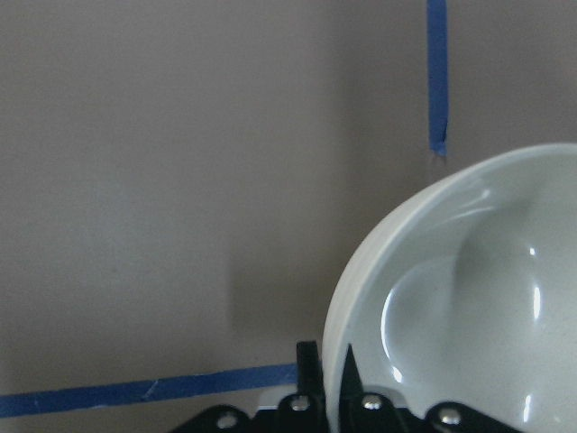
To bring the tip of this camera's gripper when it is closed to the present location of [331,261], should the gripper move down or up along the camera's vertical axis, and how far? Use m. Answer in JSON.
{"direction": "up", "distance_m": 0.038}

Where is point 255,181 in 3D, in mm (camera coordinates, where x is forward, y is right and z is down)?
(186, -16, -16)

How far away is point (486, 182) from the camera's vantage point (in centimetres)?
16.2

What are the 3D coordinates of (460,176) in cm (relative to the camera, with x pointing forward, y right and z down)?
(14.0, 5.7, -1.4)

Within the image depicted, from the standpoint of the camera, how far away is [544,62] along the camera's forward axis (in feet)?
0.659

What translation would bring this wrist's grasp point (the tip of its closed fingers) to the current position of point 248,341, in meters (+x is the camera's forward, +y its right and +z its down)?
(0.031, -0.032, -0.001)

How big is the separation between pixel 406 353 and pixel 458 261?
0.164 feet

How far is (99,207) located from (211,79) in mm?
73

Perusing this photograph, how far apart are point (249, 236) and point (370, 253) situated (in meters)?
0.065

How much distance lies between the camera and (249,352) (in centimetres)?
19.1

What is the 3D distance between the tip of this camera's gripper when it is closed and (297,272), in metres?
0.046

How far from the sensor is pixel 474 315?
0.655ft

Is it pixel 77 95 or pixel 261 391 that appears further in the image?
pixel 261 391

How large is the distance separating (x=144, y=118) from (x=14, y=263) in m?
0.082

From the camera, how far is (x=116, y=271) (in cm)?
18.0

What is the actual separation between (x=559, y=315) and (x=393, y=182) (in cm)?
9.7

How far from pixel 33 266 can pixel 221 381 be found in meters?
0.095

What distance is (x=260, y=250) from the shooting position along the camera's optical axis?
18.8cm

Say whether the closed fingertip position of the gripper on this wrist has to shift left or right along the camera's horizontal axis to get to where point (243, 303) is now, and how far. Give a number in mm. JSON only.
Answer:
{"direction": "left", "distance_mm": 34}

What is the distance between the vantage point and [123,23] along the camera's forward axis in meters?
0.173

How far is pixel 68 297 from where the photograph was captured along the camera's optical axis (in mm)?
179

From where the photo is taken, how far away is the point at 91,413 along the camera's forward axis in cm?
18.4

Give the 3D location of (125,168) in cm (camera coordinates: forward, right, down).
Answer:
(17.8, -7.0, -2.1)
